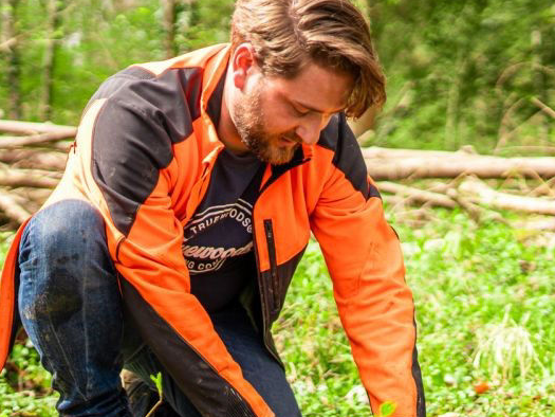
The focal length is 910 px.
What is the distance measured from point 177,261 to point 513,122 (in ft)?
32.6

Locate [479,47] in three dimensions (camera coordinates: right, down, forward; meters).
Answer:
(2.51, -2.00, 11.25)

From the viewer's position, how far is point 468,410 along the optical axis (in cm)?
333

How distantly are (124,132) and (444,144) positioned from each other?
10192mm

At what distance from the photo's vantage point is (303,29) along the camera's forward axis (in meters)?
2.33

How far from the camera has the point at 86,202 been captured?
2.54 meters

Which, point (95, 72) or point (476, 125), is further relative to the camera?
point (95, 72)

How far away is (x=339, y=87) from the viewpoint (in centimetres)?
235

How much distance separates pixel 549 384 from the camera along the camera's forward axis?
3.33 meters

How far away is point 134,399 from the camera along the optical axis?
2977 mm

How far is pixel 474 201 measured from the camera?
686 cm

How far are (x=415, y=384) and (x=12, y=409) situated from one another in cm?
163

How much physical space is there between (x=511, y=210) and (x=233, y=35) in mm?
4461

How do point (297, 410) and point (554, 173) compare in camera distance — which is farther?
point (554, 173)

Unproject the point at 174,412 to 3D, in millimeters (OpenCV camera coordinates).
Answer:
(-319, 636, 2883)

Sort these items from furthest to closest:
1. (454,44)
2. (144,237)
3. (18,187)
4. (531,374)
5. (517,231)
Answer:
(454,44) → (18,187) → (517,231) → (531,374) → (144,237)

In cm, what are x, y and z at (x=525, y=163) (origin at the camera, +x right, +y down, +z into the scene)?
(193, -35, 703)

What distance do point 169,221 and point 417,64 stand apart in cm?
943

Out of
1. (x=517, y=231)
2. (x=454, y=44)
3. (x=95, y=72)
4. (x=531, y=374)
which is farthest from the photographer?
(x=95, y=72)

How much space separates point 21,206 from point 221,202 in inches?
186

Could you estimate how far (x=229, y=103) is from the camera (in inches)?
101

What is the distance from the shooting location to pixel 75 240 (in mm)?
2495

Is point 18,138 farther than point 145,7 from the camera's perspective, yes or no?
No
